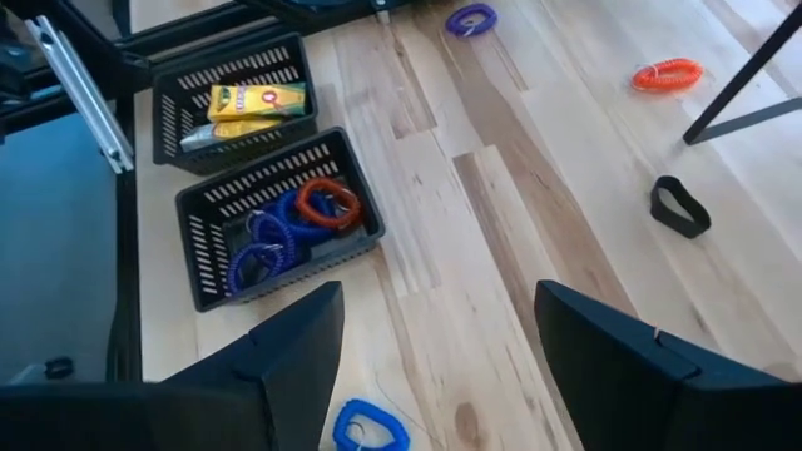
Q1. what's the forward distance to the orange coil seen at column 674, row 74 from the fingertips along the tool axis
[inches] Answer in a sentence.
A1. Measured along the approach axis, the fingertips are short of the orange coil seen at column 674, row 74 by 12.8 in.

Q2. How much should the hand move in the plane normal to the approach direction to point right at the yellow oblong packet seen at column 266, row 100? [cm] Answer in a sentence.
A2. To line the gripper up with the yellow oblong packet seen at column 266, row 100 in its own frame, it should move 15.4 cm to the left and 3.1 cm up.

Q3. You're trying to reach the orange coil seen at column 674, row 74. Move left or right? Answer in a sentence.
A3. To center on the orange coil seen at column 674, row 74, the arm must translate right.

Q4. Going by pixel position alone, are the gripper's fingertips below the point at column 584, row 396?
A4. No.

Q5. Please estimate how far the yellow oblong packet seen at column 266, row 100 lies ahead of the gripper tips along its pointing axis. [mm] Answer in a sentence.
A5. The fingertips would draw even with the yellow oblong packet seen at column 266, row 100 after a forward move of 327 mm.

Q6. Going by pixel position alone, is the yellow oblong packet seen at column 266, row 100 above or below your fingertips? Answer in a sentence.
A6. The yellow oblong packet seen at column 266, row 100 appears above the fingertips in the shot.

